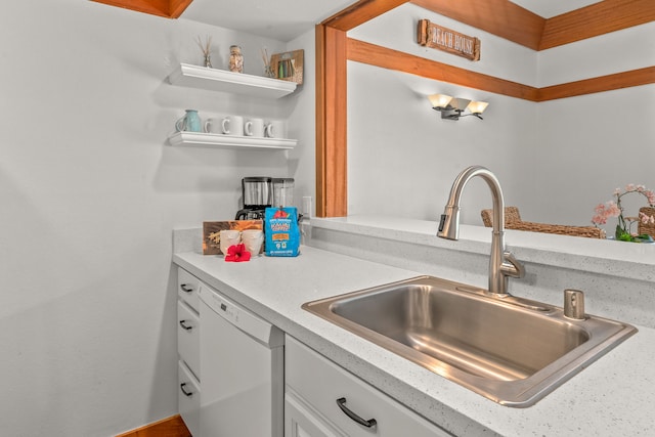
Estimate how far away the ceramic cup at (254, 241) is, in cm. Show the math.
Endpoints: (252, 229), (252, 257)
Actual size ≈ 12.8 cm
Apparent size = 257 − 229 = 28 px
Focal length ≈ 400 px
Distance = focal length × actual size / apparent size = 400 × 12.8 / 28 = 182.9 cm
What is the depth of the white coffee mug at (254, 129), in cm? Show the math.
Endpoints: (243, 127), (264, 127)
Actual size ≈ 10.7 cm
Apparent size = 264 − 243 = 21 px
Distance = focal length × actual size / apparent size = 400 × 10.7 / 21 = 203.8 cm
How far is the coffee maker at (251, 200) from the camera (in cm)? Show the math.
Endpoints: (253, 176), (253, 219)
Actual size ≈ 22.3 cm
Apparent size = 219 − 176 = 43 px
Distance = focal length × actual size / apparent size = 400 × 22.3 / 43 = 207.4 cm
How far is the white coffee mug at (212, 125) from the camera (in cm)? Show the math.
Endpoints: (203, 125), (222, 125)
Actual size ≈ 9.2 cm
Apparent size = 222 − 203 = 19 px
Distance = focal length × actual size / apparent size = 400 × 9.2 / 19 = 193.7 cm
